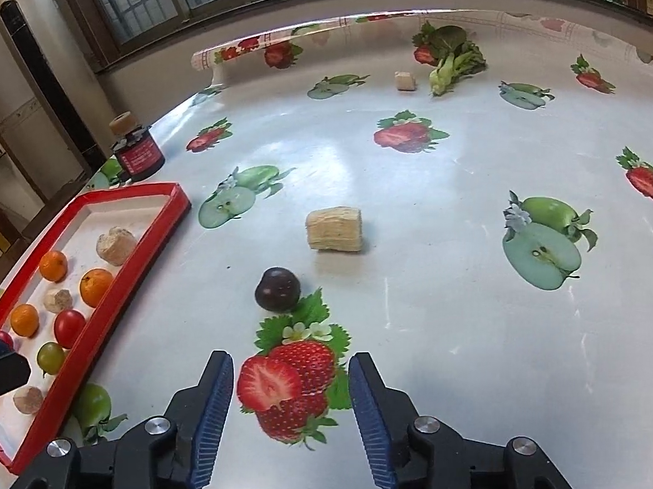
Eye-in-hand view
Quick one: tapping the beige chunk seen at (335, 227) to move it nearer the green fruit seen at (539, 252). right or left side, as seen in the image?
left

From the camera's view, which side of the beige chunk seen at (335, 227) should you push, right or left, to slide it toward the green fruit seen at (539, 252)?
left

